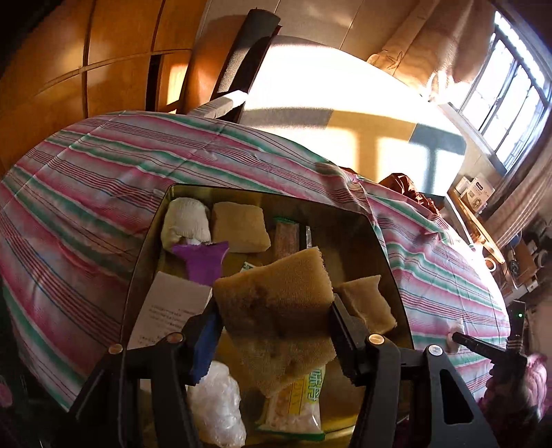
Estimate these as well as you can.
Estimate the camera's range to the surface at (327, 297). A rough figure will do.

around 10 centimetres

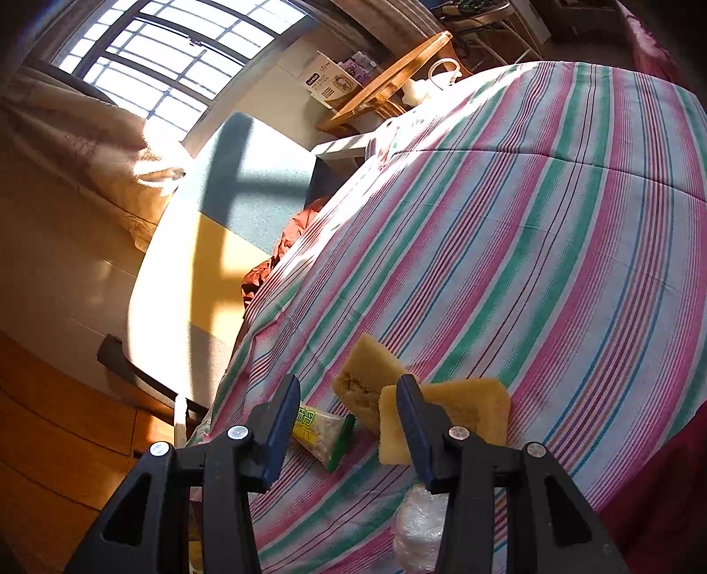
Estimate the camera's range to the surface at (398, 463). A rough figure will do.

around 14 centimetres

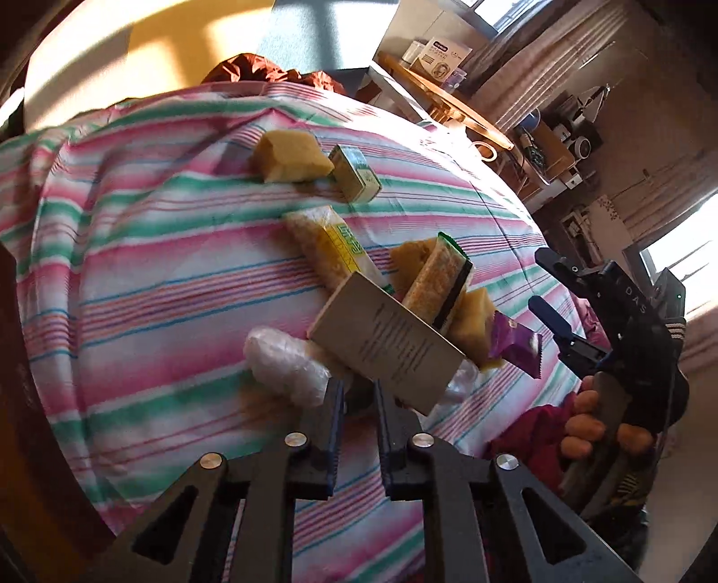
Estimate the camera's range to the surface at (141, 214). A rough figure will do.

around 16 centimetres

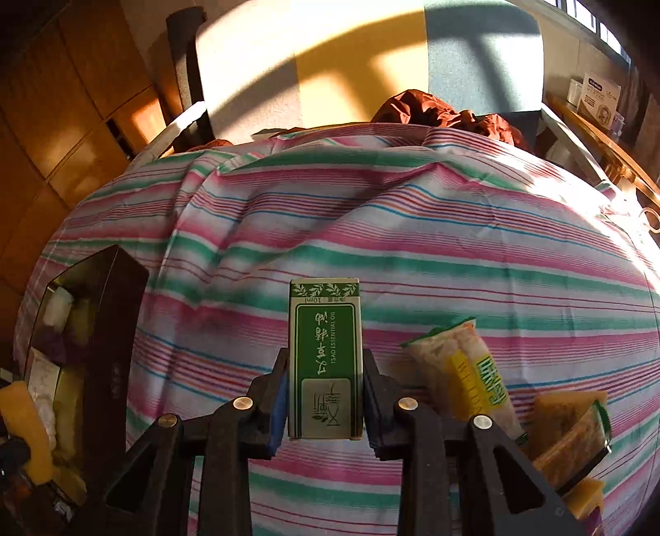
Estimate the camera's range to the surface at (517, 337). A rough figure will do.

around 16 centimetres

